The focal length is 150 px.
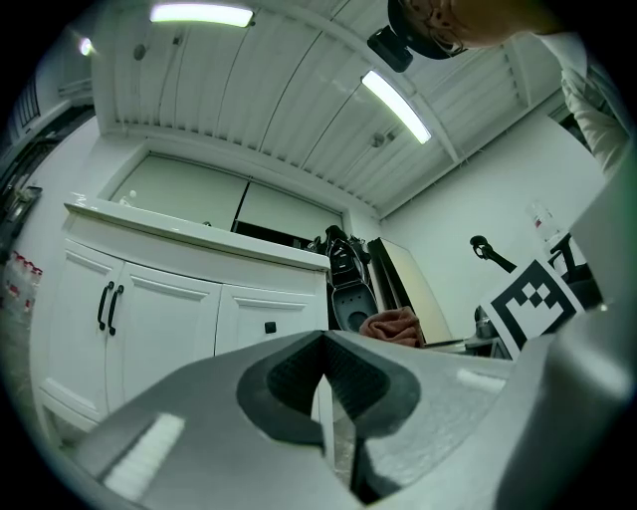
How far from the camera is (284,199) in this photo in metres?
2.235

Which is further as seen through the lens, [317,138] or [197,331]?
[317,138]

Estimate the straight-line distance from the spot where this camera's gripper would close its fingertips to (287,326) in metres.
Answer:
0.362

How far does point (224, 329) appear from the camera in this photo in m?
0.324

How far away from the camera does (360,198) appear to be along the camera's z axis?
279.7 centimetres

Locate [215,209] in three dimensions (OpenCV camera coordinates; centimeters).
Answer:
(-127.9, -56.9, 160.0)

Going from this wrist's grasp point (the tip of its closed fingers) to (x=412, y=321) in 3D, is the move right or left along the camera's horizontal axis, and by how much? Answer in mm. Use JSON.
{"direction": "right", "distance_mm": 99}

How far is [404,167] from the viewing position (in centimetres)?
211.5

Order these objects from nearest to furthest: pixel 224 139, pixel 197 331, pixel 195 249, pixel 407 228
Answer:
pixel 197 331, pixel 195 249, pixel 224 139, pixel 407 228

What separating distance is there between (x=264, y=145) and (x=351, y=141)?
1.280m

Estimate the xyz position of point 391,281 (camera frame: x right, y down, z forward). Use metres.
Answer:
(0.933, 0.332, 1.802)

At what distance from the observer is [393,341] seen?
0.443ft

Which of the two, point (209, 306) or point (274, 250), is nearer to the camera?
point (209, 306)

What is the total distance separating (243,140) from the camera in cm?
176.4

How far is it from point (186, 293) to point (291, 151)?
2.357 meters

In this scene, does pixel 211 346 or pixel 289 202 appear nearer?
pixel 211 346

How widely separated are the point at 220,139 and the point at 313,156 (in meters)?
1.453

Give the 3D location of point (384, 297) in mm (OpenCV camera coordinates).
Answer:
(854, 544, 1821)

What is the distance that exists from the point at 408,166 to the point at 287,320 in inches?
112.63

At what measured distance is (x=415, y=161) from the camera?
1990 millimetres

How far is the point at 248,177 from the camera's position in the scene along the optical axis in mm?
2008

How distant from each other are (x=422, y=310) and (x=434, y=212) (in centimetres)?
167.9

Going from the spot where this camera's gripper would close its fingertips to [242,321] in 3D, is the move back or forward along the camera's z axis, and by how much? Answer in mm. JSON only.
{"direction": "forward", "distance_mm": 250}

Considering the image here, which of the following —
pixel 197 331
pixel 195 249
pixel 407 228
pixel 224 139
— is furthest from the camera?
pixel 407 228

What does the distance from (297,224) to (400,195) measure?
2084 mm

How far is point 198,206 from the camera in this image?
1.490m

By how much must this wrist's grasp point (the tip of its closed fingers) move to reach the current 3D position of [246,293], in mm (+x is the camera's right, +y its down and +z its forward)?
(-211, 52, 279)
